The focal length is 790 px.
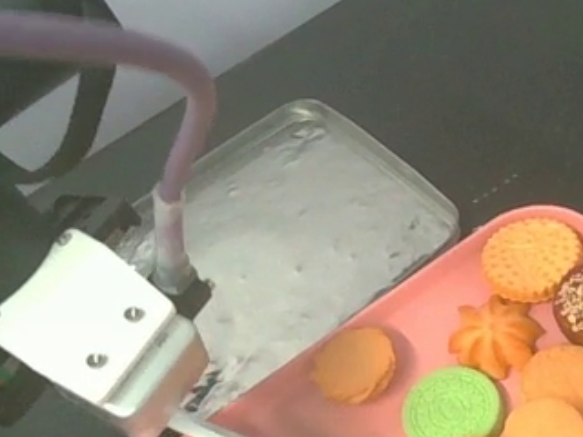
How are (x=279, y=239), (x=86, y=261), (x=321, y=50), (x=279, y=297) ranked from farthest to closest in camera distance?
(x=321, y=50) → (x=279, y=239) → (x=279, y=297) → (x=86, y=261)

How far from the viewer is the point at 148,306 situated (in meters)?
0.278

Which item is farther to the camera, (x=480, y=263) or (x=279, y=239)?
(x=279, y=239)

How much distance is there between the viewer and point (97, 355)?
271mm

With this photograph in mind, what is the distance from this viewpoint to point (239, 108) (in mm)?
575

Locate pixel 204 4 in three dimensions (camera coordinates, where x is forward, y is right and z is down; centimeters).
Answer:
(66.0, -6.8, -17.4)

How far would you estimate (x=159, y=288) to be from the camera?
28.6cm

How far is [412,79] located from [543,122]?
0.348 feet

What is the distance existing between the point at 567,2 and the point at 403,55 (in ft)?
0.382

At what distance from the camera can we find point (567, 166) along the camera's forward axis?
1.363 ft

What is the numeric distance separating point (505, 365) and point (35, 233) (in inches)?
7.84

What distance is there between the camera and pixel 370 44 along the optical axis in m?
0.570

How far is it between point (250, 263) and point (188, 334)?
0.577ft

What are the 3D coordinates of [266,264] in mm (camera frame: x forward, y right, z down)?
(446, -12, 26)

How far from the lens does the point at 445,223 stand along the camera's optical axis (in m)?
0.417

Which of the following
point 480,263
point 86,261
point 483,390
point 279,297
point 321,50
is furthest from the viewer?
point 321,50

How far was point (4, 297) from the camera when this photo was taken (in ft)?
0.947

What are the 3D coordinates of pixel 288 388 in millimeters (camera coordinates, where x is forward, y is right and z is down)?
(378, 0, 82)

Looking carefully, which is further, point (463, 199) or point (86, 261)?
point (463, 199)

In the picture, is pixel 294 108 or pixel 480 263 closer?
pixel 480 263

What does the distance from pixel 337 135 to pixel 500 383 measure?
219 mm

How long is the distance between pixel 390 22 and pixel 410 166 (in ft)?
0.536

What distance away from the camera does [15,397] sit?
0.941 feet
